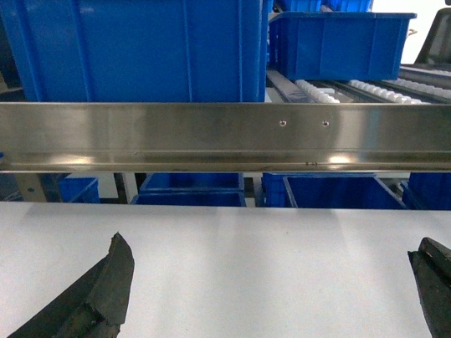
Moving forward 200 millimeters along where it's aimed, does the hand stay short of the bigger blue crate at [133, 38]?
1: No
2: Yes

2

Left or right: where is the bigger blue crate at [133, 38] relative to the jaws?
1: right
2: left

2

Looking through the gripper camera, what's the vertical distance between the gripper's aim line and the bigger blue crate at [133, 38]? [mm]

up: 7 millimeters

